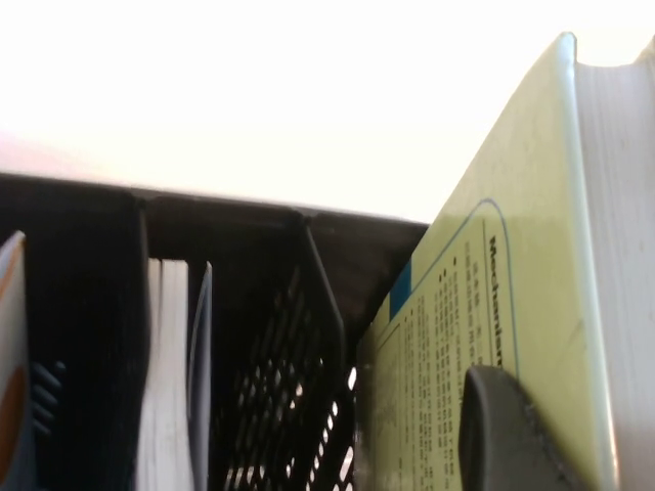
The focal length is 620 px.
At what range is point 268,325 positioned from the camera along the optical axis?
36.6 centimetres

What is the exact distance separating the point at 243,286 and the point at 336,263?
5.6cm

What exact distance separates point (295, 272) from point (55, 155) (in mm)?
132

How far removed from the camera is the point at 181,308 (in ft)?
0.91

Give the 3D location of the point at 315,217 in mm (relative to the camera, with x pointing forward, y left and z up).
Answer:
(329, 4, 20)

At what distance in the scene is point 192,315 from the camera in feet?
0.94

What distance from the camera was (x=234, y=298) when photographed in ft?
1.19

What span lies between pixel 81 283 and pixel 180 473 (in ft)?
0.46

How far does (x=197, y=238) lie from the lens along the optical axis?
1.070 ft

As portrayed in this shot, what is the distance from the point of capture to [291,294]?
0.34 m

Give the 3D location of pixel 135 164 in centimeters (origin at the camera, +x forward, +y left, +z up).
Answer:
(30.9, 9.4, 4.5)

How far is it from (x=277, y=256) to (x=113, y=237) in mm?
87

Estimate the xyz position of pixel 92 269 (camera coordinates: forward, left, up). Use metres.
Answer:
(0.318, 0.118, -0.008)

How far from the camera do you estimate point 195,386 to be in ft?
0.83

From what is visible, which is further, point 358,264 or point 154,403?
point 358,264

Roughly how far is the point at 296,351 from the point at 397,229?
0.09 meters

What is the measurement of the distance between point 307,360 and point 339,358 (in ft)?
0.12

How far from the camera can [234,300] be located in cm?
36.3

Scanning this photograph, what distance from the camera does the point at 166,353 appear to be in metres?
0.26

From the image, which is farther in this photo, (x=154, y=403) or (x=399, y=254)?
(x=399, y=254)
